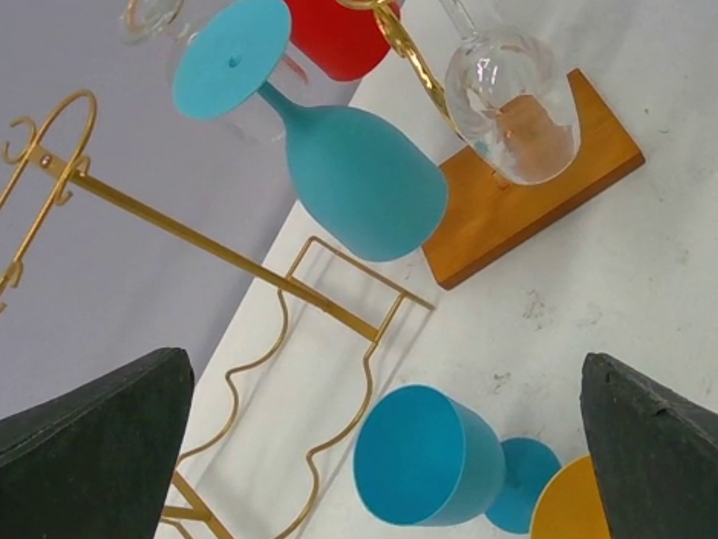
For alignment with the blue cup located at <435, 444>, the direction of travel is right.
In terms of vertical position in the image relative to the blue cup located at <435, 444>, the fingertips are further up.
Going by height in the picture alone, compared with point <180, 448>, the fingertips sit higher.
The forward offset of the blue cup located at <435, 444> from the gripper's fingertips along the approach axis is 12.8 cm.
